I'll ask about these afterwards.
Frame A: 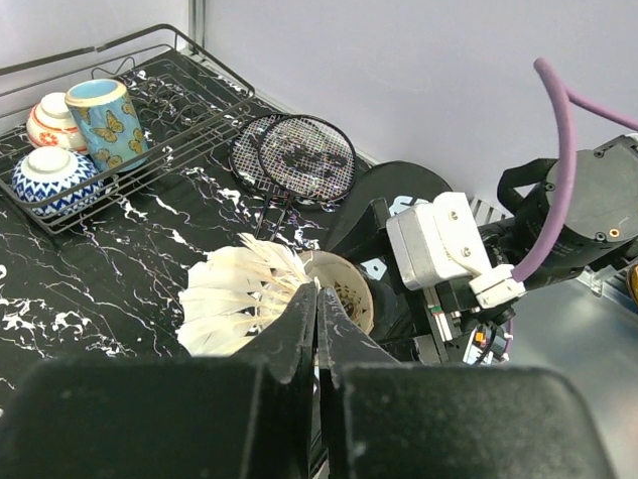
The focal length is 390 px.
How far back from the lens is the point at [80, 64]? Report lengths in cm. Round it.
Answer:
about 68 centimeters
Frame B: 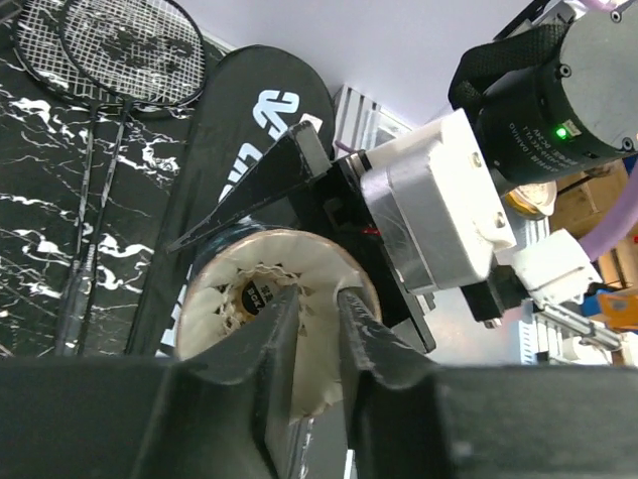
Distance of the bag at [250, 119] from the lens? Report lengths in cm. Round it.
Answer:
about 63 centimeters
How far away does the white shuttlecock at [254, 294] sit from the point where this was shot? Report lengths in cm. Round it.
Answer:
about 13 centimeters
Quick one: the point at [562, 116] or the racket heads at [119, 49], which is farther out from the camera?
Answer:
the racket heads at [119, 49]
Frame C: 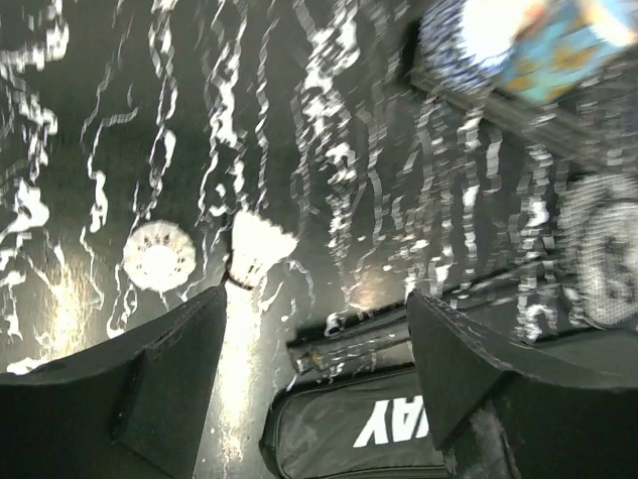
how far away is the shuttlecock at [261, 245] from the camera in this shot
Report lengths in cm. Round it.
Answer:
about 37 centimeters
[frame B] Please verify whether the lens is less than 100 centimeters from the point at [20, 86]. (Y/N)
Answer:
Y
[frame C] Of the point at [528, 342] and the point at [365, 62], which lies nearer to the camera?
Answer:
the point at [365, 62]
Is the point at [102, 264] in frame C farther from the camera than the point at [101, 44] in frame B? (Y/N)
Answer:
N
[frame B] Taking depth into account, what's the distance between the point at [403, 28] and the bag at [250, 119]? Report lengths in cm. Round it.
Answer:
about 30 centimeters
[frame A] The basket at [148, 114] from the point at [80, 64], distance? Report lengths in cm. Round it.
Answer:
about 13 centimeters
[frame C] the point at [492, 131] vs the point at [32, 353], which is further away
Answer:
the point at [492, 131]
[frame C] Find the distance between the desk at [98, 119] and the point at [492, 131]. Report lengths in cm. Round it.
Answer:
about 47 centimeters
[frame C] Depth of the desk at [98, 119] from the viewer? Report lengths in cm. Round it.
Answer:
about 36 centimeters
